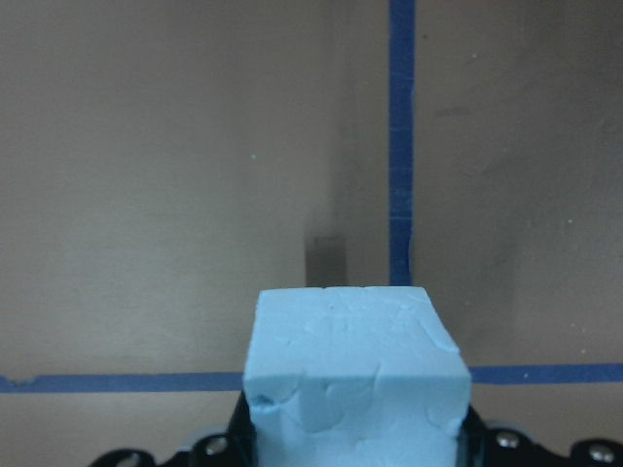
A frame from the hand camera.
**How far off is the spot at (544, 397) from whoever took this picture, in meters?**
0.212 meters.

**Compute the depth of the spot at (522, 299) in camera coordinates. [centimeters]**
20.0 centimeters.

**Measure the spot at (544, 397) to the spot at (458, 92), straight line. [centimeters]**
14.6 centimeters.

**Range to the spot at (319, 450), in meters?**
0.111 meters.

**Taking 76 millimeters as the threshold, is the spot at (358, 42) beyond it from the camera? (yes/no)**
Yes.

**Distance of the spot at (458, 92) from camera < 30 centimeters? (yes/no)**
Yes.

